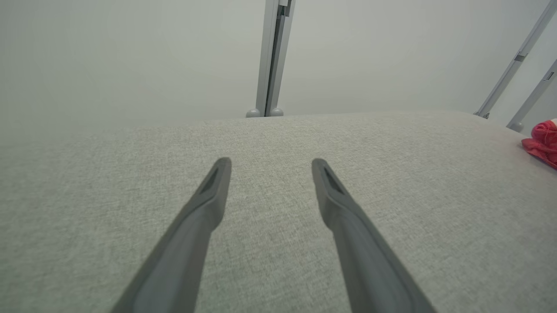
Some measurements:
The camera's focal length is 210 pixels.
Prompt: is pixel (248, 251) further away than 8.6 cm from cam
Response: yep

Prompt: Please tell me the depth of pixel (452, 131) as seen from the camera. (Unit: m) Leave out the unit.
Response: 0.328

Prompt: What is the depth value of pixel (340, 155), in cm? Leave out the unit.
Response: 21.8

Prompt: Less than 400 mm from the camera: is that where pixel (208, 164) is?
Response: yep

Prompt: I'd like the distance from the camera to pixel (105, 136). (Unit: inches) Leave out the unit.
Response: 8.2

